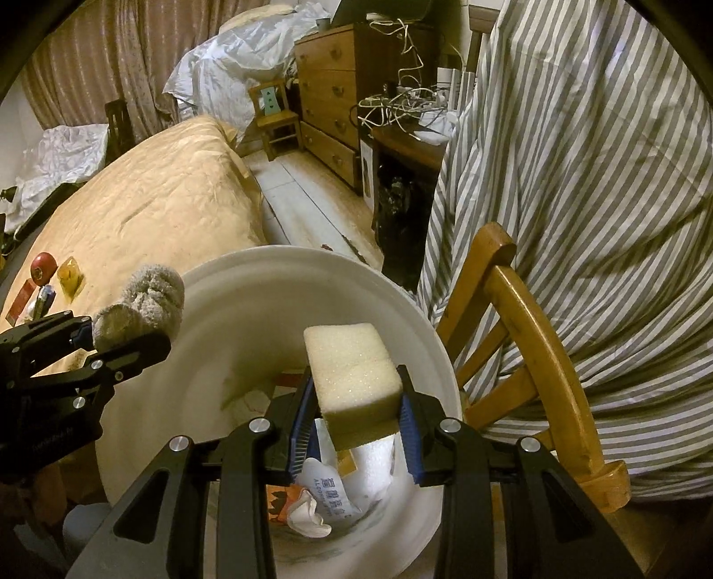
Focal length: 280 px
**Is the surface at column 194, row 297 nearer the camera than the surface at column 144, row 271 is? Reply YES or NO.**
NO

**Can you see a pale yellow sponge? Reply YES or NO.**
YES

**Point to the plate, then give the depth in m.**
I can't see the plate here.

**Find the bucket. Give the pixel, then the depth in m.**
column 249, row 285, 0.215 m

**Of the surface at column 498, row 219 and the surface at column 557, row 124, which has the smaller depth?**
The surface at column 557, row 124, I think.

